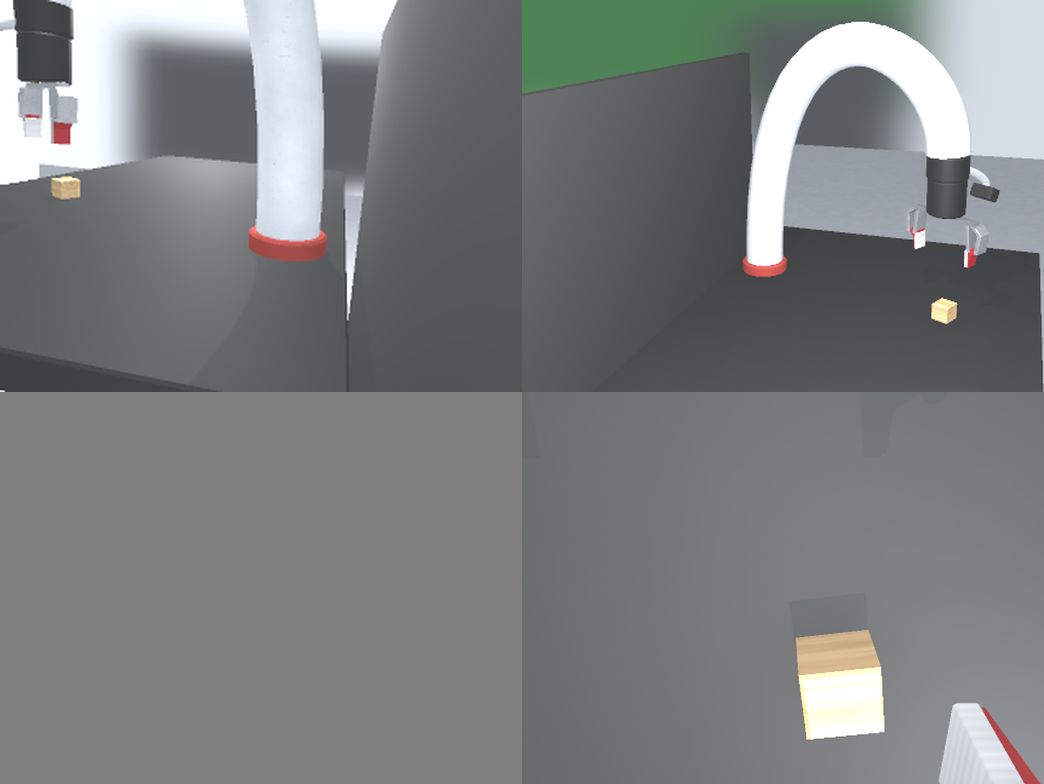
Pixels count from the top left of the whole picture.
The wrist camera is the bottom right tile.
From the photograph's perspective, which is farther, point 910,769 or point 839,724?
point 910,769

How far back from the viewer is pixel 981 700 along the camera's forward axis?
0.742 feet

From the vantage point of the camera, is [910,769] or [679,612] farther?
[910,769]

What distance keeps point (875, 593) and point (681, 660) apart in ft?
0.28

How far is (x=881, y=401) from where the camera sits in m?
0.17

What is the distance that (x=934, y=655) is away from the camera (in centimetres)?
21.6

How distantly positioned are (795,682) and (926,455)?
10.7 centimetres

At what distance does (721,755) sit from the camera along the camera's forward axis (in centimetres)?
23.8

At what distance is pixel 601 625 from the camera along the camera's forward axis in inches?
8.17

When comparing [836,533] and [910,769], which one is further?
[910,769]

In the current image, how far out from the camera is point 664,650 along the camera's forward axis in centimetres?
21.3

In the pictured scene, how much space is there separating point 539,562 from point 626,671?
0.192 ft

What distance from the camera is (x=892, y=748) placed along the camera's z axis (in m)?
0.24

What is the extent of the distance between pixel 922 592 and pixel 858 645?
3.4 cm

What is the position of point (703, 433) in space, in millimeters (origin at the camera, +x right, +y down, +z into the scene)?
(-28, -55, 176)

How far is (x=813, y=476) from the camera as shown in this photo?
18.3 centimetres

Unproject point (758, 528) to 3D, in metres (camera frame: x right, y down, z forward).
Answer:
(-0.009, -0.023, 0.191)
